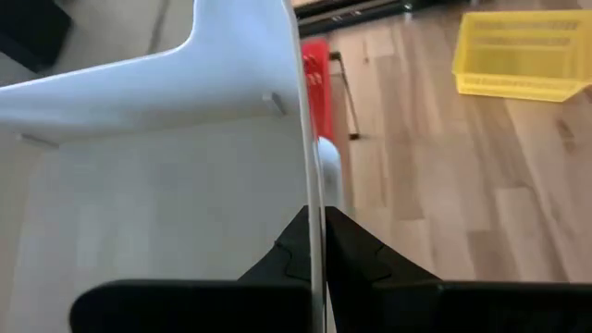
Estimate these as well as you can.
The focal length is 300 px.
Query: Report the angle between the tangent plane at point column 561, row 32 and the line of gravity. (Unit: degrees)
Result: 8
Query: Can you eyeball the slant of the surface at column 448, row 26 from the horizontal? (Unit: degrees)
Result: 0
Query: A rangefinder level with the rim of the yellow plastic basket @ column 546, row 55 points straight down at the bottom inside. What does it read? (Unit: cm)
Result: 5.4
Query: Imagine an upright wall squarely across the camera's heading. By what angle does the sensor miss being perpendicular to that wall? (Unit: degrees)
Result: 31
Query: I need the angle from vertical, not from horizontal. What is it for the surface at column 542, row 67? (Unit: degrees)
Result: 82
